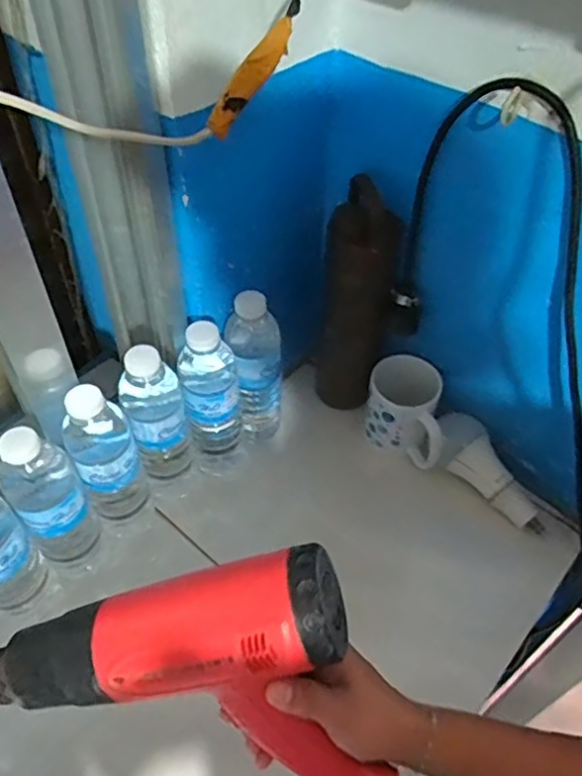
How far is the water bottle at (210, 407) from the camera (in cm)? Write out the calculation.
Opposite edges: (195, 320), (229, 468)
Actual size ~ 16.0 cm
Size in the image = sqrt((229 - 195)**2 + (468 - 320)**2) = 152 px
Focal length ~ 610 px
Distance from the camera = focal length * actual size / size in the image = 610 * 16.0 / 152 = 64.2 cm
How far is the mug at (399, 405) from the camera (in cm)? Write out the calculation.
Opposite edges: (417, 356), (417, 467)
Actual size ~ 12.8 cm
Size in the image = 467 - 356 = 111 px
Distance from the camera = focal length * actual size / size in the image = 610 * 12.8 / 111 = 70.3 cm
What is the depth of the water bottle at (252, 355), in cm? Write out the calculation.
Opposite edges: (242, 291), (272, 434)
Actual size ~ 16.0 cm
Size in the image = sqrt((272 - 242)**2 + (434 - 291)**2) = 146 px
Distance from the camera = focal length * actual size / size in the image = 610 * 16.0 / 146 = 66.8 cm
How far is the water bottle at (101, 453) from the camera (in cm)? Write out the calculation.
Opposite edges: (73, 387), (137, 512)
Actual size ~ 13.6 cm
Size in the image = sqrt((137 - 73)**2 + (512 - 387)**2) = 140 px
Distance from the camera = focal length * actual size / size in the image = 610 * 13.6 / 140 = 59.3 cm
